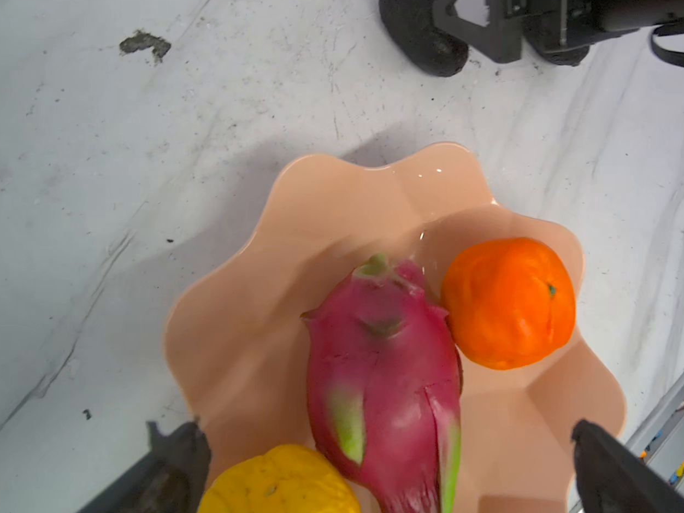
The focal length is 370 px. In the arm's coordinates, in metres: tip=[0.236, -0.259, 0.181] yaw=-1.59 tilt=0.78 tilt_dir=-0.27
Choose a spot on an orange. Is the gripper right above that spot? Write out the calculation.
Orange: at (509, 305)
Spot straight below the gripper: (351, 407)
Error right in the picture ≈ 0.079 m
Error up in the picture ≈ 0.044 m
Picture right, in the arm's axes = (cos(yaw), sin(yaw)) = (cos(-1.59), sin(-1.59)) = (-0.019, -1.000)
Picture up, in the arm's axes = (-sin(yaw), cos(yaw)) = (1.000, -0.019)
Move = error right × picture right + error up × picture up = 0.079 × (-0.019, -1.000) + 0.044 × (1.000, -0.019) = (0.042, -0.080) m
New position = tip + move = (0.236, -0.259) + (0.042, -0.080) = (0.278, -0.339) m
Distance to move = √(0.042² + (-0.080)²) = 0.090 m
Lined up (within 0.02 m)? 0.090 ≥ 0.02, so no
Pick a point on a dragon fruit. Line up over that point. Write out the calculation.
Dragon fruit: at (382, 360)
Spot straight below the gripper: (351, 407)
Error right in the picture ≈ 0.014 m
Error up in the picture ≈ 0.019 m
Picture right, in the arm's axes = (cos(yaw), sin(yaw)) = (cos(-1.59), sin(-1.59)) = (-0.019, -1.000)
Picture up, in the arm's axes = (-sin(yaw), cos(yaw)) = (1.000, -0.019)
Move = error right × picture right + error up × picture up = 0.014 × (-0.019, -1.000) + 0.019 × (1.000, -0.019) = (0.019, -0.014) m
New position = tip + move = (0.236, -0.259) + (0.019, -0.014) = (0.255, -0.273) m
Distance to move = √(0.019² + (-0.014)²) = 0.024 m
Already lined up (within 0.02 m)? 0.024 ≥ 0.02, so no
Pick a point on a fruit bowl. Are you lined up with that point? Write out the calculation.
Fruit bowl: at (419, 207)
Spot straight below the gripper: (351, 407)
Error right in the picture ≈ 0.050 m
Error up in the picture ≈ 0.111 m
Picture right, in the arm's axes = (cos(yaw), sin(yaw)) = (cos(-1.59), sin(-1.59)) = (-0.019, -1.000)
Picture up, in the arm's axes = (-sin(yaw), cos(yaw)) = (1.000, -0.019)
Move = error right × picture right + error up × picture up = 0.050 × (-0.019, -1.000) + 0.111 × (1.000, -0.019) = (0.110, -0.052) m
New position = tip + move = (0.236, -0.259) + (0.110, -0.052) = (0.346, -0.311) m
Distance to move = √(0.110² + (-0.052)²) = 0.122 m
Lined up (within 0.02 m)? 0.122 ≥ 0.02, so no
